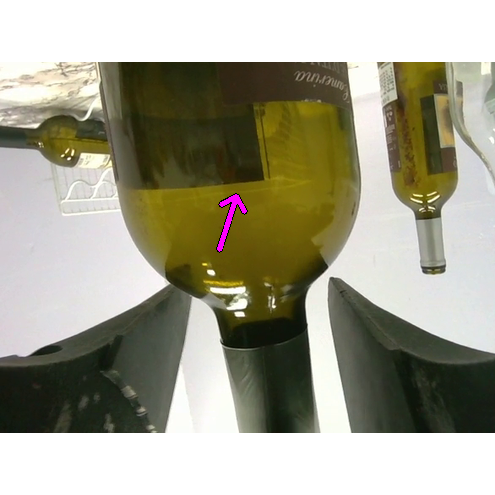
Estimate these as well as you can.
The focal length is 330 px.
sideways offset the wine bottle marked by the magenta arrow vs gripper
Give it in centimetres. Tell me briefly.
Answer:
Approximately 0.4 cm to the left.
